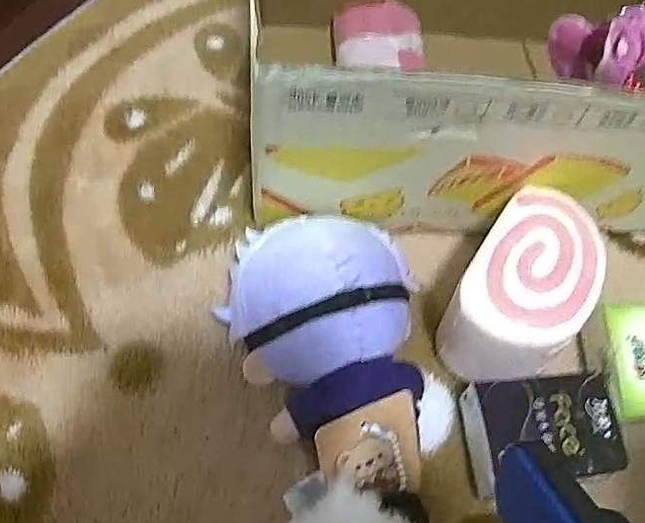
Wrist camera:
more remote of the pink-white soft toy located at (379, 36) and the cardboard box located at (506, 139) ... pink-white soft toy
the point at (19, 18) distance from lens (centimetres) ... 101.6
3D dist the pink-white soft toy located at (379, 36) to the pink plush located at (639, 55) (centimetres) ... 14.6
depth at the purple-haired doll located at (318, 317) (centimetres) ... 21.6
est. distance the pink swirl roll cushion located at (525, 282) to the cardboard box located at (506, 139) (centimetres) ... 5.5
